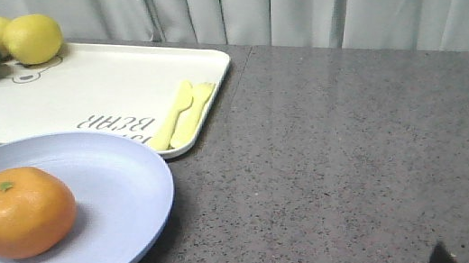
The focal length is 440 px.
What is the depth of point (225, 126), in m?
0.52
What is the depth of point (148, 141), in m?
0.49
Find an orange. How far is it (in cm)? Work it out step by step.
Location: (28, 213)
Edges: (34, 167), (34, 256)
Size in the image = 256 − 167 = 89 px
Actual size ≈ 7.0 cm
Depth = focal length × actual size / size in the image = 440 × 7.0 / 89 = 34.6 cm
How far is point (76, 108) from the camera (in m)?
0.55
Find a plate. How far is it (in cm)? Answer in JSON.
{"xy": [118, 200], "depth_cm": 41.4}
